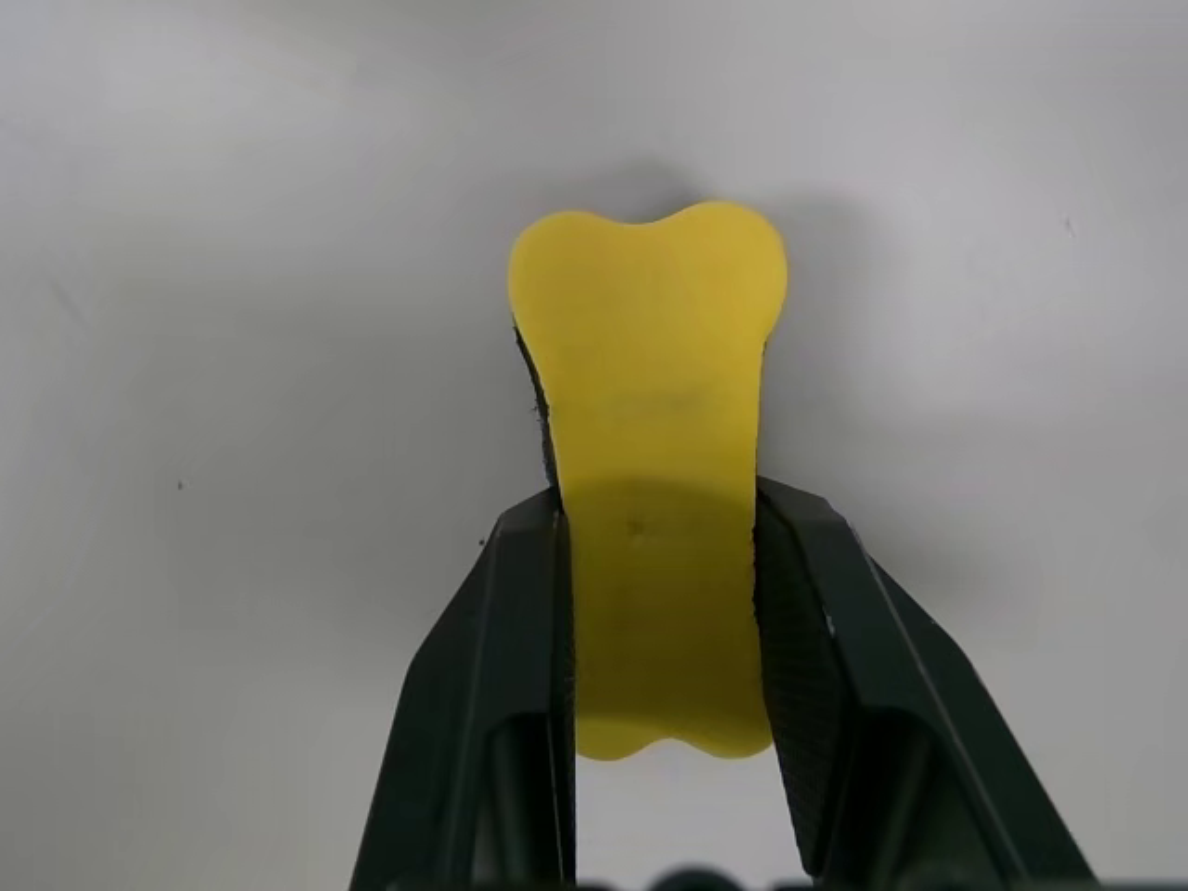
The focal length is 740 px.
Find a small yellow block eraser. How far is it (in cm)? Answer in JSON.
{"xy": [645, 323], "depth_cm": 8.5}
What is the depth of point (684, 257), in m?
0.084
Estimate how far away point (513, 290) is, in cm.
8.6
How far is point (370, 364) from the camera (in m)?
0.111
